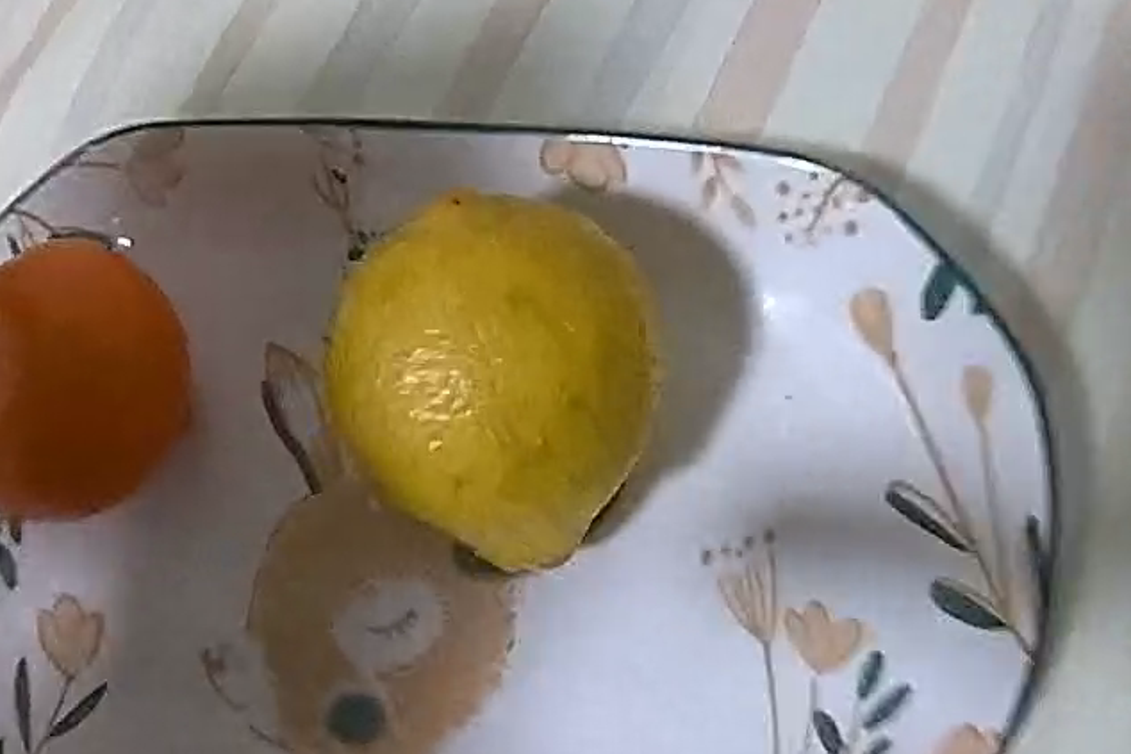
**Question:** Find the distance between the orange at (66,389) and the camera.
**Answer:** That's 0.20 meters.

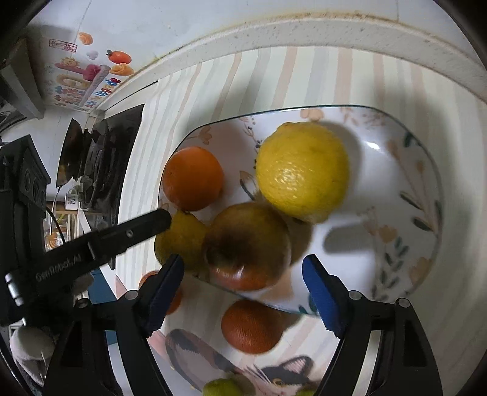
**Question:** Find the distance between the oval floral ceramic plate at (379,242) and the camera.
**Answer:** That's 0.11 meters.

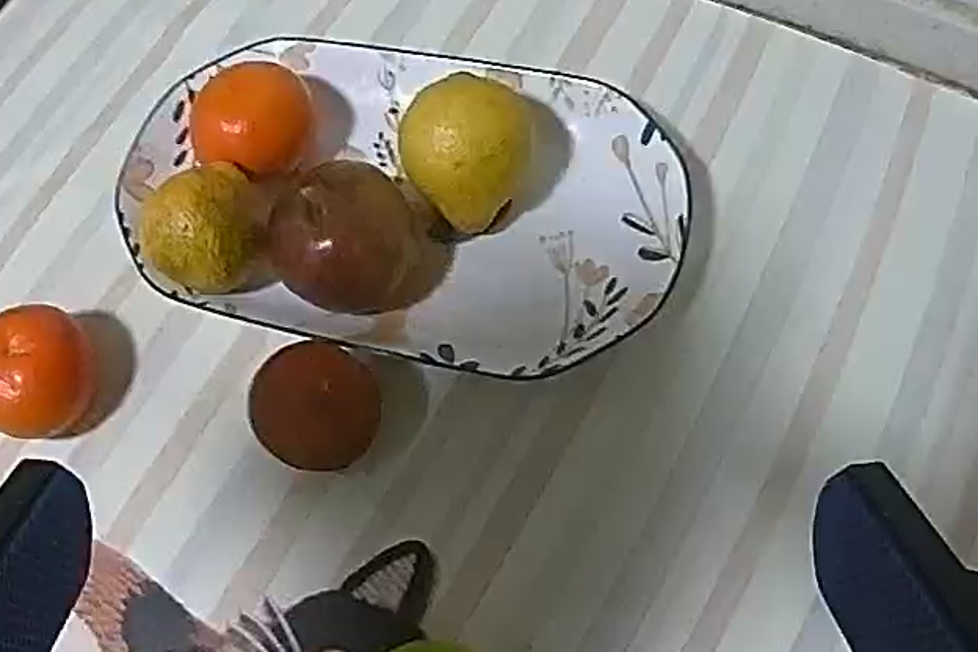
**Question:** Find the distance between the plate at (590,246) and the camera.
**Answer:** That's 0.43 meters.

